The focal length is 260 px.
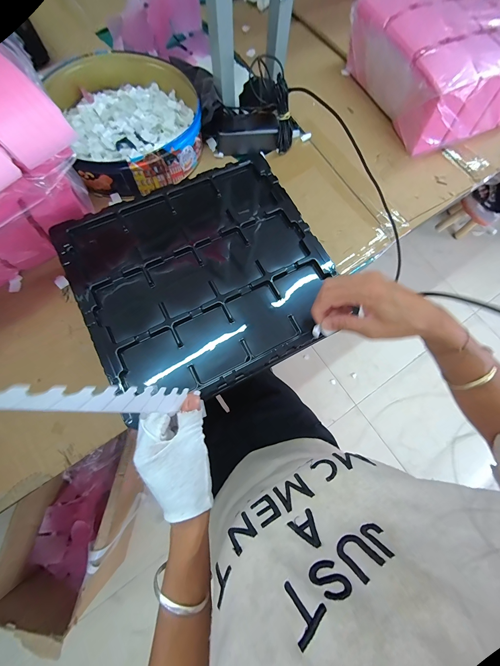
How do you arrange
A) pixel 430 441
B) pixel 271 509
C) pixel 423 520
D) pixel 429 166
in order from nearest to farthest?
pixel 423 520
pixel 271 509
pixel 429 166
pixel 430 441

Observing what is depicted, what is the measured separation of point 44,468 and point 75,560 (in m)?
0.750

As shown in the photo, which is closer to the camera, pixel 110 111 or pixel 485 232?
pixel 110 111

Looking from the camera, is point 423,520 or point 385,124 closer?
point 423,520

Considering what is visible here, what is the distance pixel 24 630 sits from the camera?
666mm

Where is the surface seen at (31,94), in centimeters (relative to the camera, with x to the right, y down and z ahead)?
(-24.7, -26.9, 29.6)

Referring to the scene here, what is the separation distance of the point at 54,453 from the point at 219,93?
69.3 cm

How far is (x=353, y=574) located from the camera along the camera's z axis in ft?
0.635

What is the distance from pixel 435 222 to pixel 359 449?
1.200 meters

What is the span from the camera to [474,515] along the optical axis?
0.207m

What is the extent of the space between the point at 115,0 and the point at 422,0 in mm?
759

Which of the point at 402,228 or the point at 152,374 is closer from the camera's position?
the point at 152,374

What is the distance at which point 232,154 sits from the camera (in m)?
0.578

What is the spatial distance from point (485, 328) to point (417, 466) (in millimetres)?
751

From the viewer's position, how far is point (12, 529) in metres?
0.696

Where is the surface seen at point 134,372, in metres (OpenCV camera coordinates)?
(-0.162, 0.056, 0.369)

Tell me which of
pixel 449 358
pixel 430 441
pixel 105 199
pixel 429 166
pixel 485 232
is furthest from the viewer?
pixel 485 232

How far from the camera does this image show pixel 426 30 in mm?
474

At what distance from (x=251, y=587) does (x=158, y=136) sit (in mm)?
710

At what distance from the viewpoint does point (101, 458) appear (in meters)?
0.909

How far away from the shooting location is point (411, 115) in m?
0.524

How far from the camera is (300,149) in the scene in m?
0.570

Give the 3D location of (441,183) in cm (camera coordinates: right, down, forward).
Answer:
(40.9, -31.8, 55.7)
